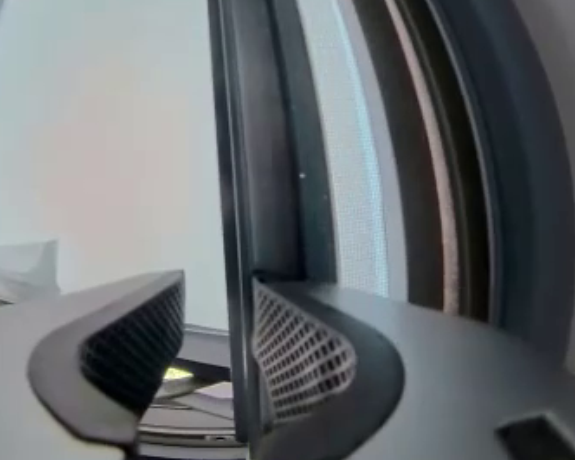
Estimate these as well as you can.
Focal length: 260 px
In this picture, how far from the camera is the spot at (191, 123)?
approximately 23.8 cm
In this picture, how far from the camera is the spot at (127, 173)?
approximately 25.3 cm
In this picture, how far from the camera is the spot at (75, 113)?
approximately 24.9 cm
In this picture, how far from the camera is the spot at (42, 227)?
approximately 27.8 cm
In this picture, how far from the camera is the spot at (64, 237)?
approximately 27.4 cm
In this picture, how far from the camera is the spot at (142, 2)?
approximately 21.6 cm
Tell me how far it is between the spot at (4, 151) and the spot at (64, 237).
approximately 23.6 cm
